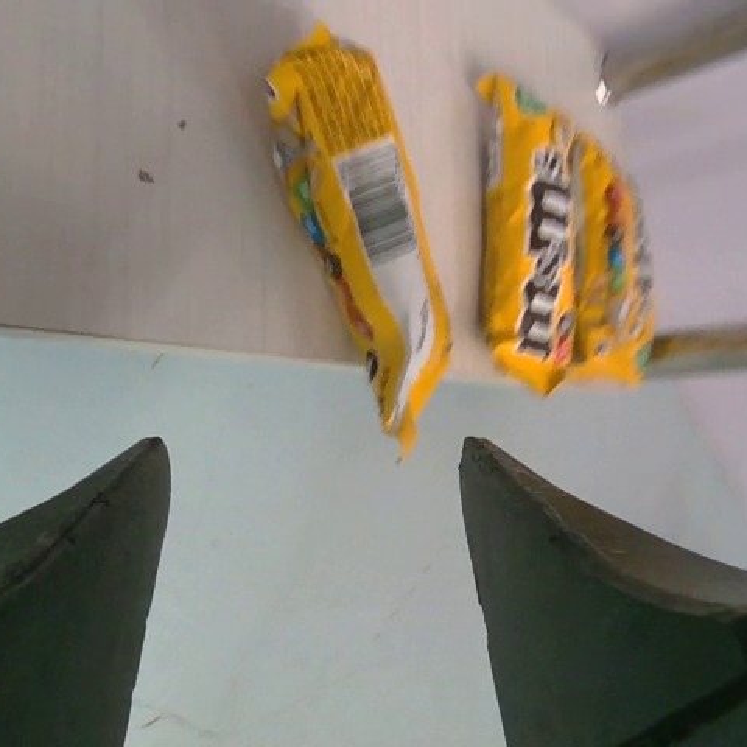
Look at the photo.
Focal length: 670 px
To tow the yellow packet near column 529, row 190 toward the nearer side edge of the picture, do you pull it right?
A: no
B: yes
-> B
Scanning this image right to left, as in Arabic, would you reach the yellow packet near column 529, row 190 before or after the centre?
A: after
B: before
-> B
